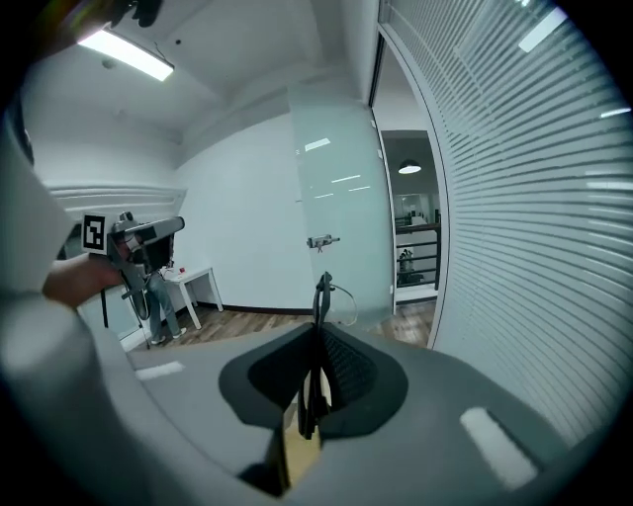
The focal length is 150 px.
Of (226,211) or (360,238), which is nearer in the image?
(360,238)

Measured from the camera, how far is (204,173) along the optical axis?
1.698 metres

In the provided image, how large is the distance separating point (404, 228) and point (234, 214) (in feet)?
6.790

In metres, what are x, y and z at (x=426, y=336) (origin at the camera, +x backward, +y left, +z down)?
(-1.105, -1.025, 0.810)

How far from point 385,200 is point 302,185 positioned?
827 mm

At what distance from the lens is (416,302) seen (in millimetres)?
1629

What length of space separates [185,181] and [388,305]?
133.05 inches

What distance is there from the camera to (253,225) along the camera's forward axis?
5.640ft

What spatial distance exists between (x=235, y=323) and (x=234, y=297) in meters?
0.408

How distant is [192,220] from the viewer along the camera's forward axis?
1902 mm

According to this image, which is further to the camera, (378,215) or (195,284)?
(195,284)

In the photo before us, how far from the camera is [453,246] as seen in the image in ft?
1.617

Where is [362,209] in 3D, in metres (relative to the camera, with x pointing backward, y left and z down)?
(-1.201, -0.376, -0.348)

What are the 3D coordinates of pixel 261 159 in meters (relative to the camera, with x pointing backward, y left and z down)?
(-1.526, 0.653, -1.061)

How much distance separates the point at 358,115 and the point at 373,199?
83.3cm

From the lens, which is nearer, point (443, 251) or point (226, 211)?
point (443, 251)

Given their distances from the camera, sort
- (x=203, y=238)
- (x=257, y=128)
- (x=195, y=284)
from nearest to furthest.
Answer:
(x=257, y=128) < (x=203, y=238) < (x=195, y=284)

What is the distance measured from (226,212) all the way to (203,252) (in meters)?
0.796

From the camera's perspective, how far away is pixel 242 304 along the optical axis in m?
2.027

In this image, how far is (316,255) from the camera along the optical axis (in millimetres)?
1049

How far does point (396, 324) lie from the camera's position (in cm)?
137.6

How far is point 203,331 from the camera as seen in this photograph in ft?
5.138

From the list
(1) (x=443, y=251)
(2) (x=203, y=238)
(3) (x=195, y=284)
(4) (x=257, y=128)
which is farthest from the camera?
(3) (x=195, y=284)
